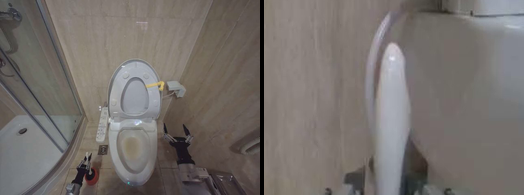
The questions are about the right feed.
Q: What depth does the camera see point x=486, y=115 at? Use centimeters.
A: 34 cm
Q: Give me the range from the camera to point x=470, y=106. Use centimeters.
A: 36 cm
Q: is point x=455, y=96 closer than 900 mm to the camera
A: yes
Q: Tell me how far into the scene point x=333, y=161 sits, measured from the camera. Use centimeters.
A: 68 cm
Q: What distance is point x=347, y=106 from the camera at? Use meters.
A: 0.67 m
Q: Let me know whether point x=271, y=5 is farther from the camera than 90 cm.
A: no
